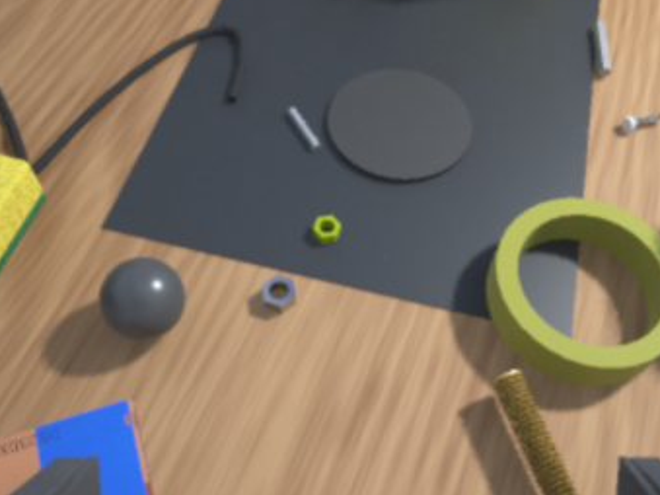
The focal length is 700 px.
sideways move needed to align with the nut seen at (x=326, y=223), in centimeters? Answer in a sentence.
The off-center distance of the nut seen at (x=326, y=223) from the gripper centerline is 1.9 cm to the left.
How do I reposition the tool tip sideways and up or down so it's aimed at the coaster seen at (x=400, y=125), in centimeters? Answer in a sentence.
The horizontal and vertical correction to target the coaster seen at (x=400, y=125) is 2.4 cm to the right and 7.0 cm up.
How far across, left or right, is the nut seen at (x=279, y=285) from the jaws, in centimeters? Answer in a sentence.
The arm's lateral step to align the jaws with the nut seen at (x=279, y=285) is 4.2 cm to the left.
